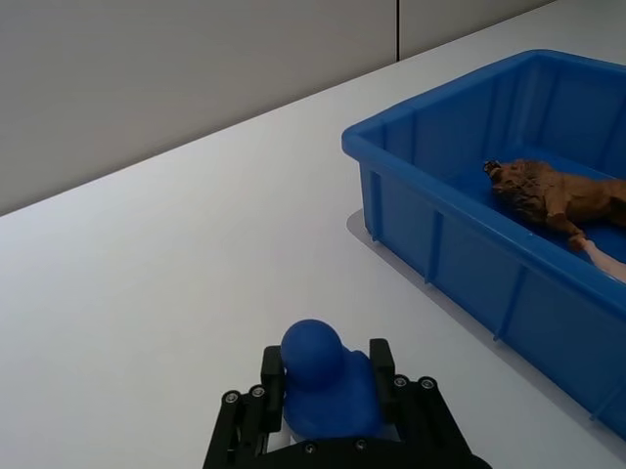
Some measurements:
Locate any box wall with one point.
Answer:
(469, 265)
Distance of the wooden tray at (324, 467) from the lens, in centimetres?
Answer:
not found
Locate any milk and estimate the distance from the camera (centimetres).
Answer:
can't see any milk
